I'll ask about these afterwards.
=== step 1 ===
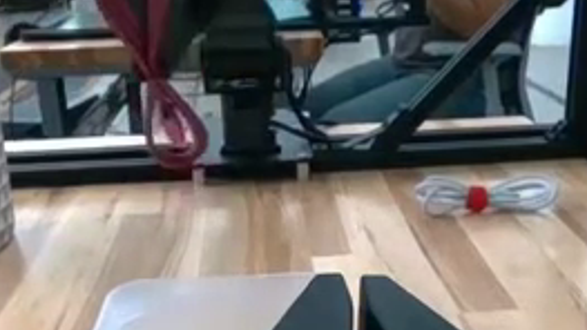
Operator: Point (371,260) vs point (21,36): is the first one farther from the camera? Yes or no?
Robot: no
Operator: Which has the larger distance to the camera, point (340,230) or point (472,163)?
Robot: point (472,163)
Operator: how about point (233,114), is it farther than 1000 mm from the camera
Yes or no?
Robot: no
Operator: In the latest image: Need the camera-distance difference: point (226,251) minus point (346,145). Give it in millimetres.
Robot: -165 mm
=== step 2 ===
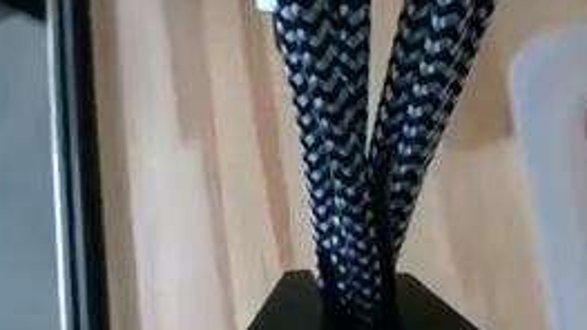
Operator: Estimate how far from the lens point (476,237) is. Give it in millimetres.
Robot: 341 mm
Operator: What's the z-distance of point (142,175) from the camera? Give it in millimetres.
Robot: 471 mm
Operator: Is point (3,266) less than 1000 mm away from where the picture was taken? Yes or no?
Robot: no
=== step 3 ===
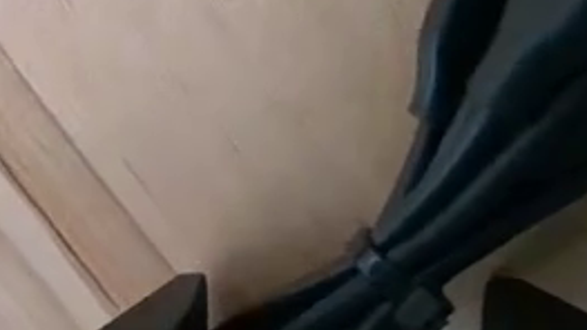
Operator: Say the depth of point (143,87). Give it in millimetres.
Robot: 92 mm
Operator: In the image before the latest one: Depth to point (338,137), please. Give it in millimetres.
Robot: 83 mm
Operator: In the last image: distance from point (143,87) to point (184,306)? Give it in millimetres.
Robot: 28 mm
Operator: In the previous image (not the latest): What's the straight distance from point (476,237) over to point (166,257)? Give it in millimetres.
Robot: 200 mm
